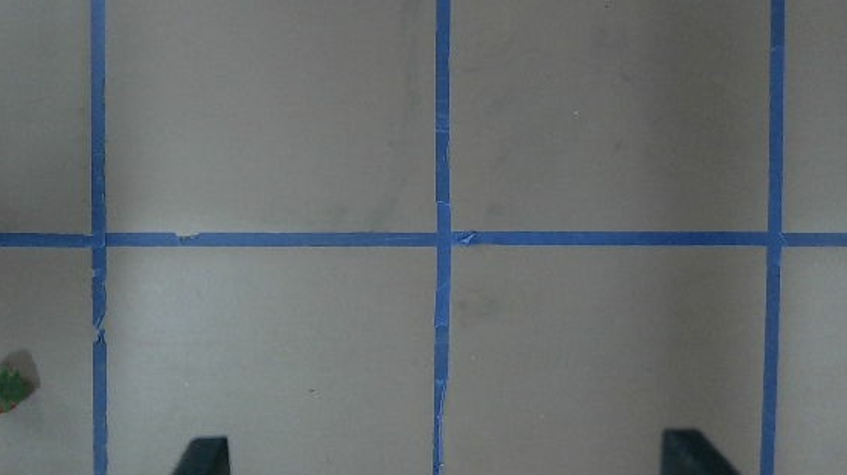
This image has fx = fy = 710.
Operator: from the fingertips, is the strawberry under 200 mm away
Robot: No.
